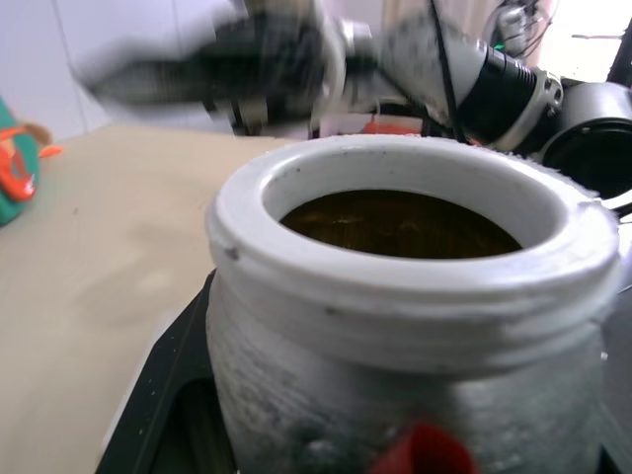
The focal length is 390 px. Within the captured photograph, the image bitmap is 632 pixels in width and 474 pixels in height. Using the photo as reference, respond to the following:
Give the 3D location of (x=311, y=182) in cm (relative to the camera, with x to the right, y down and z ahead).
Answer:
(-0.1, -1.0, 7.1)

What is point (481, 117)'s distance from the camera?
0.26 meters

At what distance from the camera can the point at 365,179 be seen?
0.242 ft

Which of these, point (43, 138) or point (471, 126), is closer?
point (471, 126)

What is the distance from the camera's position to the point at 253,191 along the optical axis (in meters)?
0.07

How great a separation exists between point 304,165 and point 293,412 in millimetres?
42

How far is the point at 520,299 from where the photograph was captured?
0.182 ft

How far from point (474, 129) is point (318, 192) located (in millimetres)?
229

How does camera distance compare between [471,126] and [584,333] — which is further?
[471,126]

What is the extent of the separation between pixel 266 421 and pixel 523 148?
269 millimetres

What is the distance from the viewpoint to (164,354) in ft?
0.23

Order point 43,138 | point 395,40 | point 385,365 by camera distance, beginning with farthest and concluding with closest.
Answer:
point 43,138
point 395,40
point 385,365

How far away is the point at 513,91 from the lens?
24.9cm

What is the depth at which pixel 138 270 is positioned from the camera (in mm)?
379

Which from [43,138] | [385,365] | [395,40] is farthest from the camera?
[43,138]

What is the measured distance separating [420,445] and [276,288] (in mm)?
32

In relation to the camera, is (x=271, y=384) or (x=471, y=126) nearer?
(x=271, y=384)

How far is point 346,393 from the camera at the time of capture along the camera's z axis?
0.06 m

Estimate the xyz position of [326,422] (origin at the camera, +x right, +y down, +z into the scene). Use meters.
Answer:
(0.002, 0.030, 0.062)

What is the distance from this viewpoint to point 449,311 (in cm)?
5.4

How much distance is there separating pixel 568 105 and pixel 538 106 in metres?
0.02

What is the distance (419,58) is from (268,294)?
0.23m

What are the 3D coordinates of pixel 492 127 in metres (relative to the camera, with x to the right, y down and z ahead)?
(0.119, -0.074, 0.261)
